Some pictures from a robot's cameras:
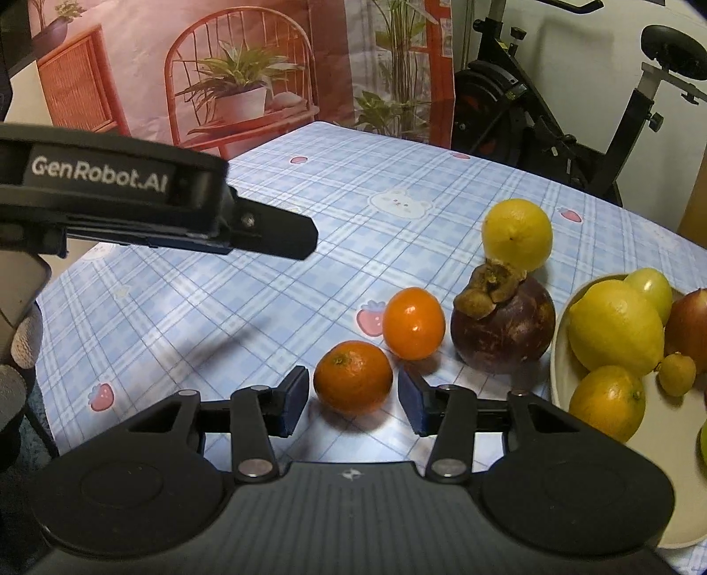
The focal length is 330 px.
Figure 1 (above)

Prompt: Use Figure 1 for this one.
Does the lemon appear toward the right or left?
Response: Right.

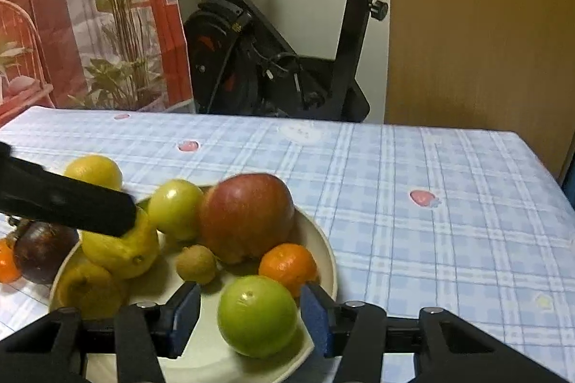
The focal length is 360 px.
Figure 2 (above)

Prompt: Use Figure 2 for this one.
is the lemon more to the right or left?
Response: Left.

